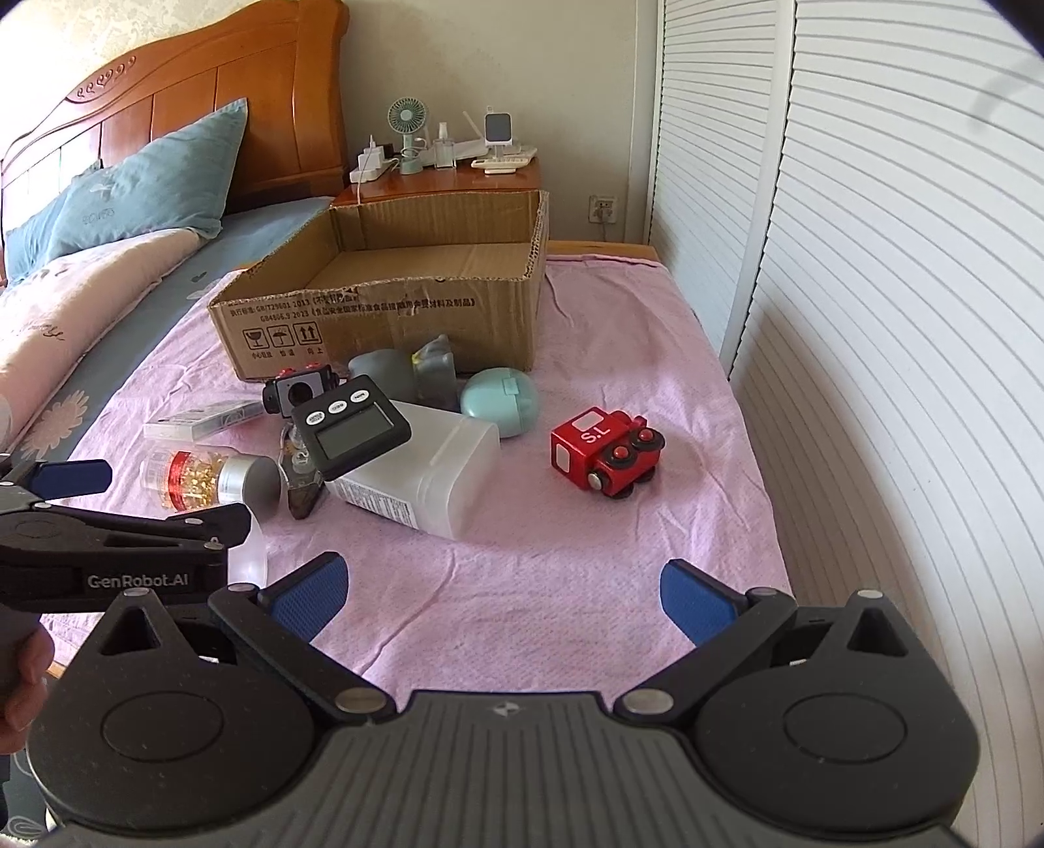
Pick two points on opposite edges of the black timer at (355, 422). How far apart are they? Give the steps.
True size ≈ 5.1 cm
Edges: (306, 447), (392, 404)
Apparent size = √((392 - 306)² + (447 - 404)²) = 96 px
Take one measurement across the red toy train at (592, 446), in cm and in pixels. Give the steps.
True size ≈ 6.3 cm
Edges: (551, 433), (655, 466)
Apparent size = √((655 - 551)² + (466 - 433)²) = 109 px
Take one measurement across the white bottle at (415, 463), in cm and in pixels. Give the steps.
True size ≈ 6.4 cm
Edges: (394, 520), (436, 409)
Apparent size = √((436 - 394)² + (520 - 409)²) = 119 px
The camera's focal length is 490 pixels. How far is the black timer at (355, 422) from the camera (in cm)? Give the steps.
Depth = focal length · true size / apparent size = 490 · 5.1 / 96 = 26.0 cm
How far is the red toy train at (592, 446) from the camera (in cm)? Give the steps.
Depth = focal length · true size / apparent size = 490 · 6.3 / 109 = 28.3 cm
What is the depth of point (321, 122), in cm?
97.3
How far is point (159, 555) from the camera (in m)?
0.119
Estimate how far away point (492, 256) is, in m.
0.487
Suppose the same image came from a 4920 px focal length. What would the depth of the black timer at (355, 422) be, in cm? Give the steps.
Depth = focal length · true size / apparent size = 4920 · 5.1 / 96 = 261.4 cm
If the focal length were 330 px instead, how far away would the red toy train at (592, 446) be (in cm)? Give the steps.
Depth = focal length · true size / apparent size = 330 · 6.3 / 109 = 19.1 cm
